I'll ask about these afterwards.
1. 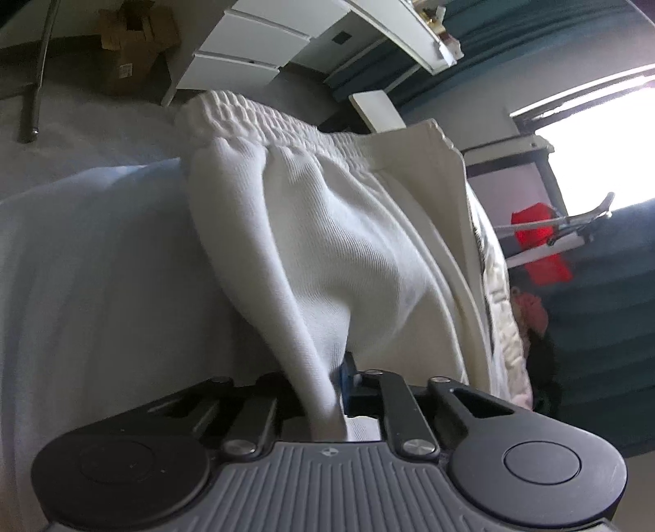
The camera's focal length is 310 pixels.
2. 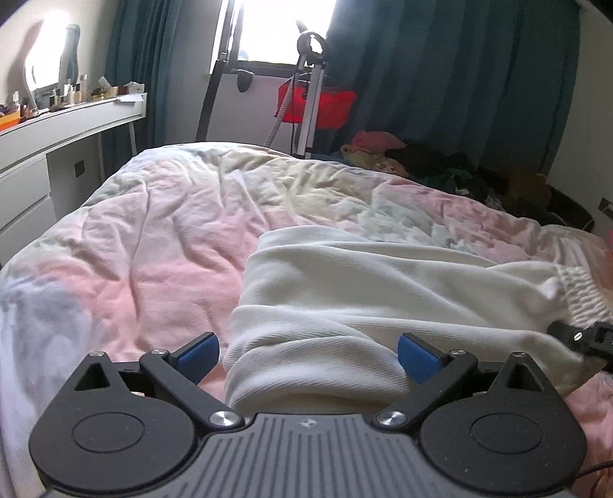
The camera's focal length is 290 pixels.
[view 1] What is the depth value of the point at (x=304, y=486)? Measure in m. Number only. 0.048
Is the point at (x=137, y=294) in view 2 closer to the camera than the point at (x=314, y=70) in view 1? yes
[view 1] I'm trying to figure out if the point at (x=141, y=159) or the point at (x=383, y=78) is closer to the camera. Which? point at (x=141, y=159)
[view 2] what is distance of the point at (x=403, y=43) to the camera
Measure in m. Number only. 1.244
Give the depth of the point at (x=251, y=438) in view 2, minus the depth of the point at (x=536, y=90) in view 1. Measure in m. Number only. -1.157
